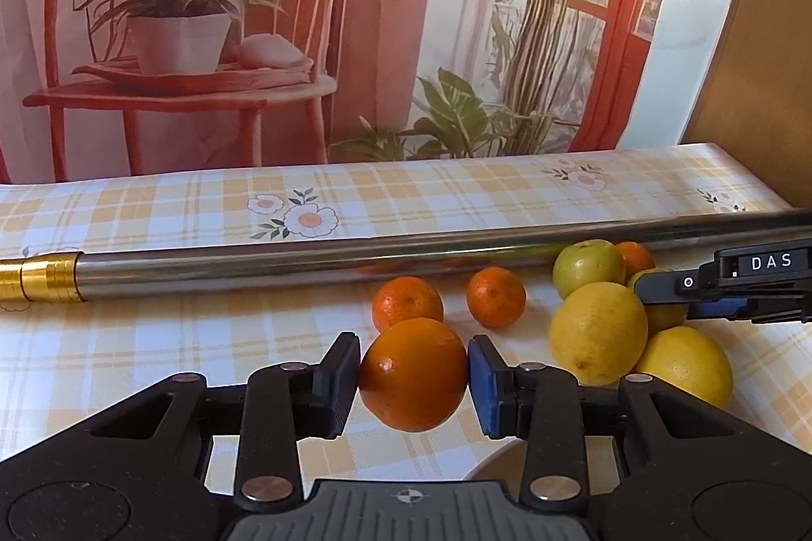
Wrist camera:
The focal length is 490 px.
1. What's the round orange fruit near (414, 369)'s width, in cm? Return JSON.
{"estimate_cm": 3.5}
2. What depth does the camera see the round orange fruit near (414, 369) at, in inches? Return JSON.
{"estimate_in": 5.4}
